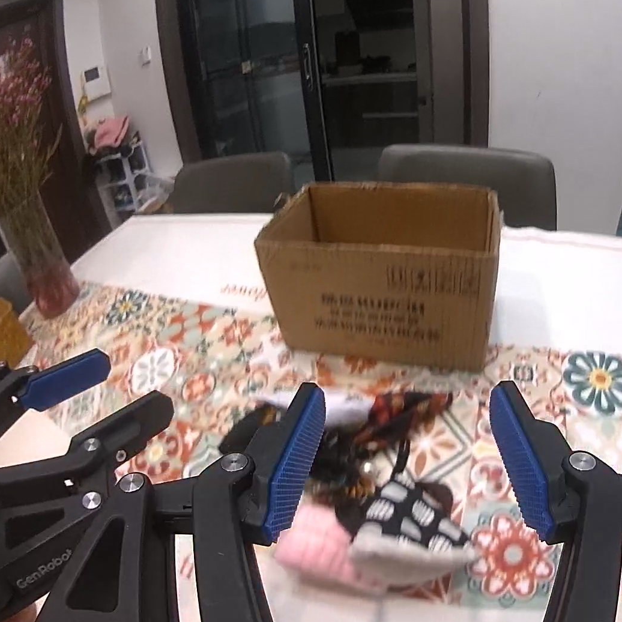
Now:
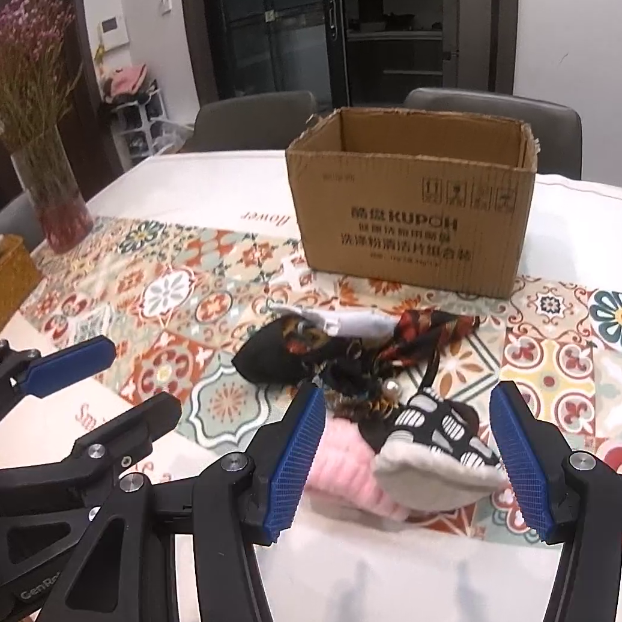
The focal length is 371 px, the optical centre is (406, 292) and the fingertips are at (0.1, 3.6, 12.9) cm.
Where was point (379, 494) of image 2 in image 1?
[358, 573]
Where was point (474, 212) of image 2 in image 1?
[440, 297]
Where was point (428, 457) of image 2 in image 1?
[396, 548]
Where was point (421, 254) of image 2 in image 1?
[392, 336]
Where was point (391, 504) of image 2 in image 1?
[370, 580]
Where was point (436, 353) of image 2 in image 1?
[406, 440]
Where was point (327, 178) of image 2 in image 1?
[295, 268]
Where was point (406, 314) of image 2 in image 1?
[380, 398]
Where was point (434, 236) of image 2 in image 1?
[403, 320]
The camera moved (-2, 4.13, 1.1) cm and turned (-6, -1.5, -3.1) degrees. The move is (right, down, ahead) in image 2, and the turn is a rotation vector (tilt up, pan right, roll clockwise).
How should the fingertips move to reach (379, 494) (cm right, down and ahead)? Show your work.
In image 1: (358, 573)
Lens distortion: too large to triangulate
Depth ≈ 20.9 cm
Right of the camera ≈ -1.7 cm
Down from the camera ≈ 12.7 cm
Offset = (right, down, depth) - fingertips = (-1.7, 12.7, 20.9) - (0.1, 3.6, 12.9) = (-1.8, 9.1, 8.0) cm
Between the fingers? no
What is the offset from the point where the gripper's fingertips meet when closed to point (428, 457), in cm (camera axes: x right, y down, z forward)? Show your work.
In image 1: (396, 548)
Lens distortion: too large to triangulate
Depth ≈ 18.0 cm
Right of the camera ≈ 1.1 cm
Down from the camera ≈ 8.6 cm
Offset = (right, down, depth) - fingertips = (1.1, 8.6, 18.0) - (0.1, 3.6, 12.9) = (1.0, 5.0, 5.1) cm
Between the fingers? no
